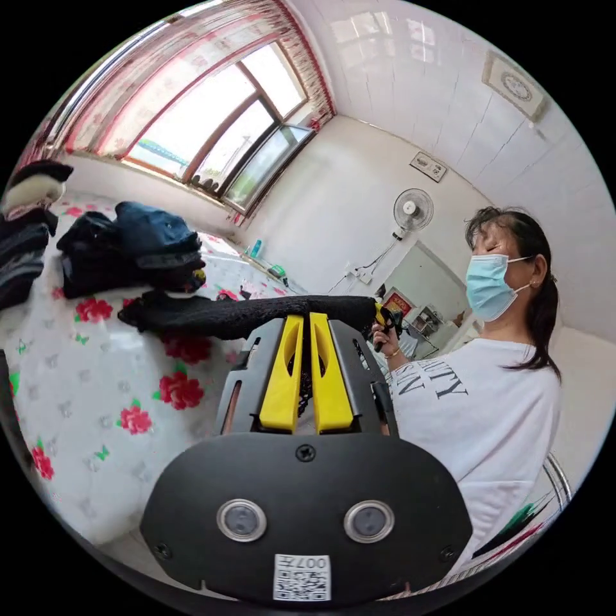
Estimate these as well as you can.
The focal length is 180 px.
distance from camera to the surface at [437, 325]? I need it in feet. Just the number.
6.5
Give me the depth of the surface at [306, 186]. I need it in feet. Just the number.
6.5
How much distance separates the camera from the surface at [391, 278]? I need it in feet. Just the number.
6.5
